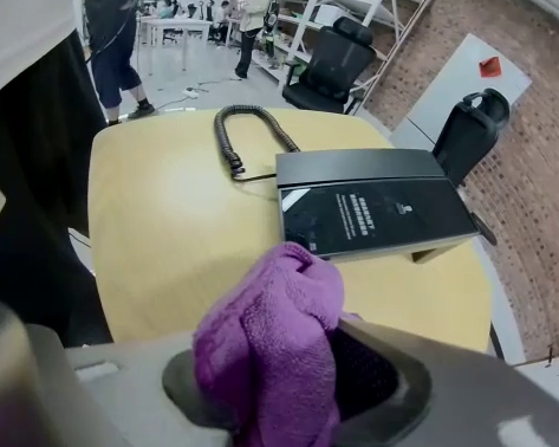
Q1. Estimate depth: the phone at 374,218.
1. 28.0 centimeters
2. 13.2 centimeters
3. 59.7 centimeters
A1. 2

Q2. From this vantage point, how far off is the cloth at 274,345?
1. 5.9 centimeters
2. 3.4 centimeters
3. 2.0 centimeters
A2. 1

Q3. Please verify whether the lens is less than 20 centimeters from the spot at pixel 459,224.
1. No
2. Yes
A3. 2

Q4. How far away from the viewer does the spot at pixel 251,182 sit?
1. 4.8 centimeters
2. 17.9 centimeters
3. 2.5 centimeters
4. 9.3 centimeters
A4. 2

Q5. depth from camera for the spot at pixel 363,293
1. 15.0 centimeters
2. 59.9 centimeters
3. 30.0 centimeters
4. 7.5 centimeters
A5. 1

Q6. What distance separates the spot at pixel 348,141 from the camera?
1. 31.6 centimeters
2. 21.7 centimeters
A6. 1

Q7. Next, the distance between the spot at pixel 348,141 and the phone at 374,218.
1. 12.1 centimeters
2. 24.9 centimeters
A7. 2

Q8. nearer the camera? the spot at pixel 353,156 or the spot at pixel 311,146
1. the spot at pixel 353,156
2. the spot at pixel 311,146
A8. 1

